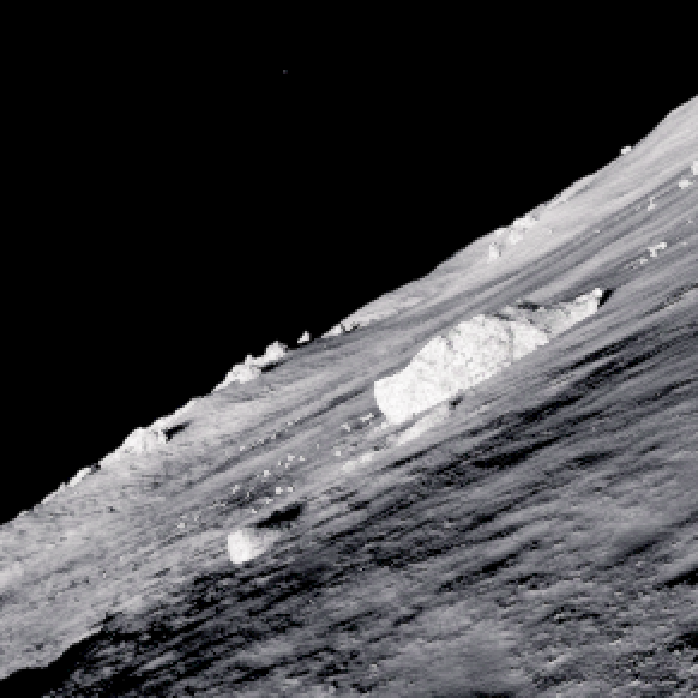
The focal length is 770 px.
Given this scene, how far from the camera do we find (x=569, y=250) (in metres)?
72.8

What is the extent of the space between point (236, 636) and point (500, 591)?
242 inches

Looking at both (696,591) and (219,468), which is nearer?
(696,591)

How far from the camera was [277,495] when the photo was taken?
30.5 m

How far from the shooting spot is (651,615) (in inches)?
276

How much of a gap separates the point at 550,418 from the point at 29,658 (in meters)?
20.5

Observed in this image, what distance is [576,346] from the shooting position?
80.3ft

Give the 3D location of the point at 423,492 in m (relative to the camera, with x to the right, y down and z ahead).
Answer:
(1.53, 2.91, 16.69)

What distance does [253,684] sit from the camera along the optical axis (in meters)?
10.9

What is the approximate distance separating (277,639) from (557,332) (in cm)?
2003

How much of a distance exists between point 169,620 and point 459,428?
9.00m

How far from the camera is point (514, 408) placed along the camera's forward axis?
20.3 meters

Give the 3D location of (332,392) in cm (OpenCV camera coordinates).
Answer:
(-163, 361, 7166)

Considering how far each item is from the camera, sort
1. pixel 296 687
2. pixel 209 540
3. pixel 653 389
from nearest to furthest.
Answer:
1. pixel 296 687
2. pixel 653 389
3. pixel 209 540

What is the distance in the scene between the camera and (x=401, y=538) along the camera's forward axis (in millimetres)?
14011

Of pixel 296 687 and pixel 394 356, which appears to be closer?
pixel 296 687

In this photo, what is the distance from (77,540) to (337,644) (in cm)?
6076

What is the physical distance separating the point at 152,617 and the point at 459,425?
32.0 feet

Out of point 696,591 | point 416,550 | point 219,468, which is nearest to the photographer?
point 696,591

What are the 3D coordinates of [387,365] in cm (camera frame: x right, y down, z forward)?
(316, 111, 6569)

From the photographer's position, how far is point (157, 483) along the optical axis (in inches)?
2929

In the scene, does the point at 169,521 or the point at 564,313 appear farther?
the point at 169,521

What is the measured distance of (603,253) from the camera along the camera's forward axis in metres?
50.7
